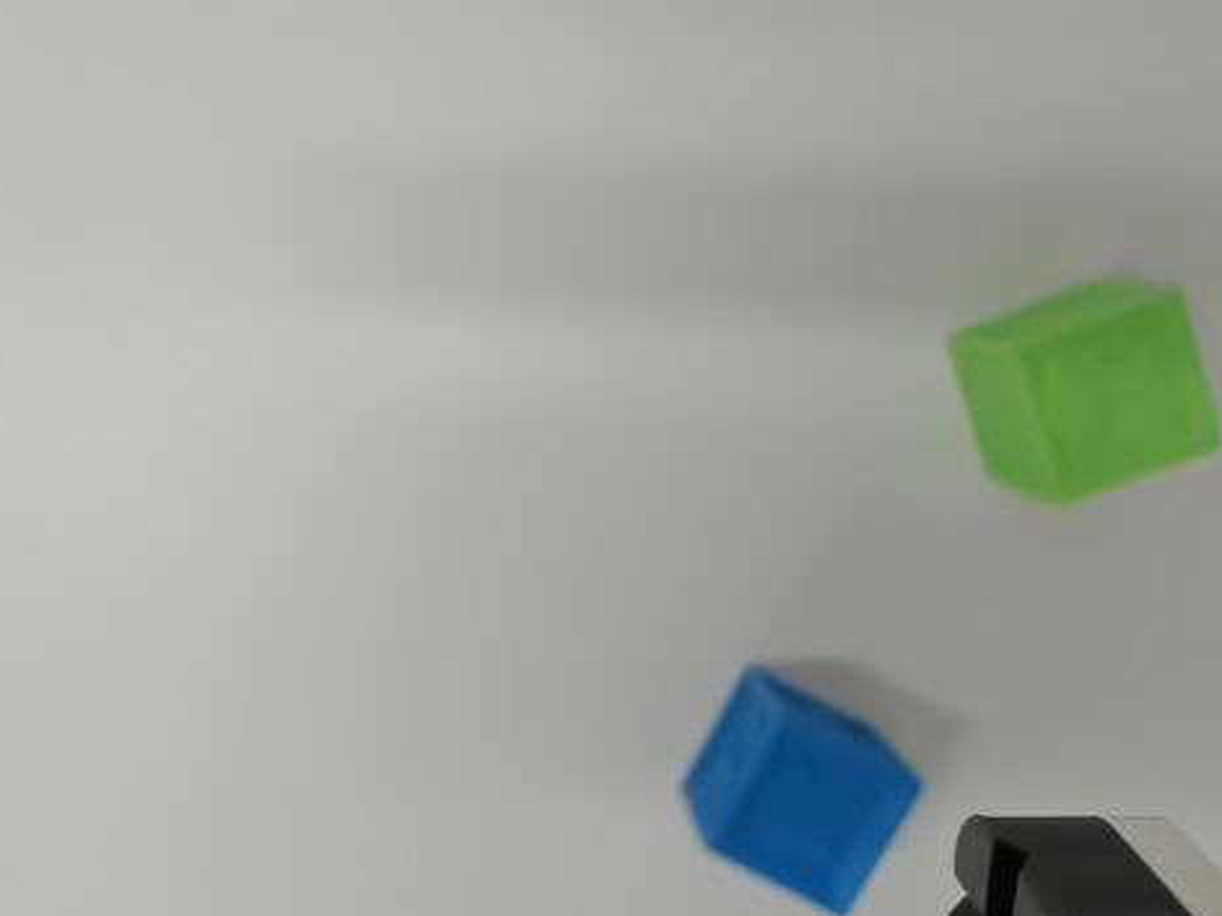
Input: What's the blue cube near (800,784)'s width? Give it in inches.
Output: My estimate is 2.8 in.
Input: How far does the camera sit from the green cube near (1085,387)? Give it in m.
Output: The green cube near (1085,387) sits about 0.413 m away.
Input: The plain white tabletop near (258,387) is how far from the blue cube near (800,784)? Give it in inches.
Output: About 9.0 in.
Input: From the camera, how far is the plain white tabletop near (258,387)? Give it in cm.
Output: Close to 46.5 cm.
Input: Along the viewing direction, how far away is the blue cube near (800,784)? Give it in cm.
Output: Roughly 43.6 cm.
